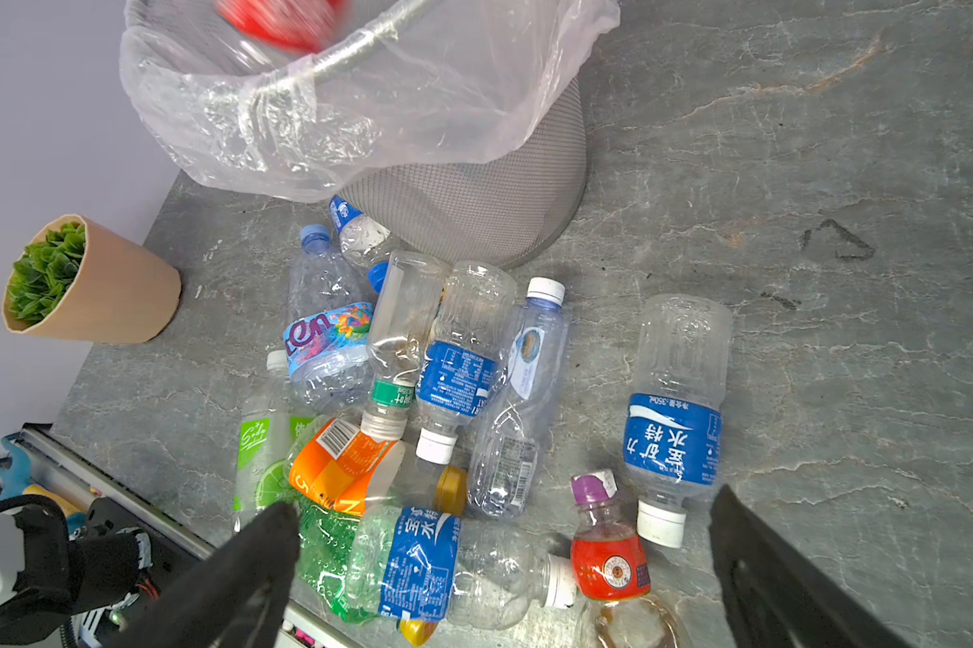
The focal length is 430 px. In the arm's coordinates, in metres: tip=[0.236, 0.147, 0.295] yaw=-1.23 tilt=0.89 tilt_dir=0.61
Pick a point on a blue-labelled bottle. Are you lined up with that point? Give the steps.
Blue-labelled bottle: pixel (672, 429)
Going straight down, the gripper lands at: (607, 483)
Offset right in the image ≈ 0.048 m
Offset up in the image ≈ 0.032 m
Image right, in the arm's axes = (cos(yaw), sin(yaw)) = (cos(-1.23), sin(-1.23)) = (0.334, -0.942)
Image up, in the arm's axes = (-sin(yaw), cos(yaw)) = (0.942, 0.334)
Move = offset right × image right + offset up × image up = 0.048 × (0.334, -0.942) + 0.032 × (0.942, 0.334) = (0.046, -0.035) m
Target = tip + move = (0.236, 0.147) + (0.046, -0.035) = (0.282, 0.112) m
Length of the move = √(0.046² + (-0.035)²) = 0.058 m
Lined up (within 0.02 m)? 0.058 ≥ 0.02, so no
